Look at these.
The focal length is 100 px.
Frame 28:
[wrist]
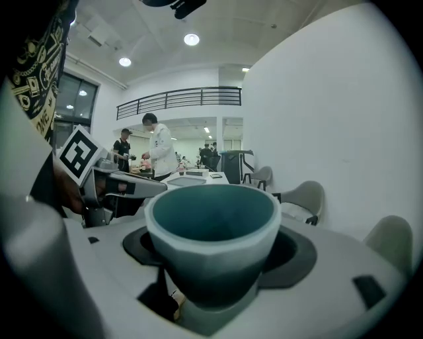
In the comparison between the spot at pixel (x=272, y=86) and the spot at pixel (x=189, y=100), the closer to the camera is the spot at pixel (x=272, y=86).
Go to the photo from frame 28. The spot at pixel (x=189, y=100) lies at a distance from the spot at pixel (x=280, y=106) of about 351 centimetres.
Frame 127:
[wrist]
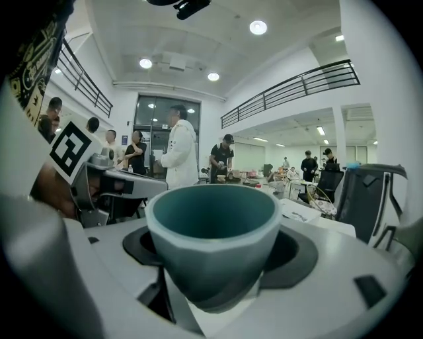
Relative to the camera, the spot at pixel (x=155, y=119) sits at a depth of 471 centimetres.
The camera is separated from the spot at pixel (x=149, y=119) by 457 centimetres.
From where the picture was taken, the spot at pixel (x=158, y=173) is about 496 centimetres away.
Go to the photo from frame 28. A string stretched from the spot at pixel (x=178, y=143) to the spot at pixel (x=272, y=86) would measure 627 centimetres.
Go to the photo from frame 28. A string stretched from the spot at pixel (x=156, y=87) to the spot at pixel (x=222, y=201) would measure 567 centimetres.
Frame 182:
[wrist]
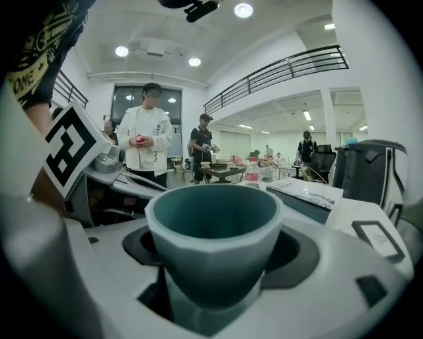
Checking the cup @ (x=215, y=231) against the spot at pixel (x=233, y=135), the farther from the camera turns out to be the spot at pixel (x=233, y=135).
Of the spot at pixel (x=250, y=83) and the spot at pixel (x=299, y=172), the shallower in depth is the spot at pixel (x=299, y=172).
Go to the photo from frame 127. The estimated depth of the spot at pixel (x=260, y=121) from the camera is 323 centimetres.
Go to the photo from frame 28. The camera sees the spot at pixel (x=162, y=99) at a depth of 353 centimetres.
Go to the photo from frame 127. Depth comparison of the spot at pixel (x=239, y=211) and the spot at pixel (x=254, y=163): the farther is the spot at pixel (x=254, y=163).
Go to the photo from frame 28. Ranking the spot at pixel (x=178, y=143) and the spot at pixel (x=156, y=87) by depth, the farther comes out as the spot at pixel (x=178, y=143).
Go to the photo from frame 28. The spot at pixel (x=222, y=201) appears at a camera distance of 8 centimetres.
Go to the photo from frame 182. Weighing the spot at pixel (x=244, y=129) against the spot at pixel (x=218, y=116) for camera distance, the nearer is the spot at pixel (x=218, y=116).
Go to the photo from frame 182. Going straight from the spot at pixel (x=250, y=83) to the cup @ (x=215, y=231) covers 429 centimetres.
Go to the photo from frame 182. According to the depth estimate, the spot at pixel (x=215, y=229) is 9 centimetres from the camera.
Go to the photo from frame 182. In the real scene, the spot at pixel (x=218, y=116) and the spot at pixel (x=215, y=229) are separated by 499 centimetres, point to point.
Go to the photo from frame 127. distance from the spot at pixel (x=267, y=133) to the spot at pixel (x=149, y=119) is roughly 627 centimetres
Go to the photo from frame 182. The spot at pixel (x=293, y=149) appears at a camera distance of 448 centimetres.
